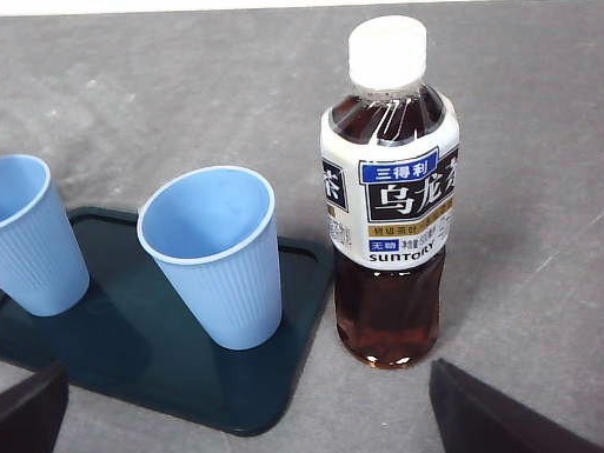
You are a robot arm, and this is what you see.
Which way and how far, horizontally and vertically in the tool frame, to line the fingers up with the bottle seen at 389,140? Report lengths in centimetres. Right 5.7 cm, then up 3.6 cm
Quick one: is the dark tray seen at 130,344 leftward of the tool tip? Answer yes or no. Yes
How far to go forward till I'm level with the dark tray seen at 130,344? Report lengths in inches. Approx. 9.0 in
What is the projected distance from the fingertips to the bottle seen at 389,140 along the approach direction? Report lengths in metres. Approx. 0.115 m
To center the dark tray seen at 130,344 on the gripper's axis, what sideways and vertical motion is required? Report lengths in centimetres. Left 8.6 cm, then down 12.9 cm
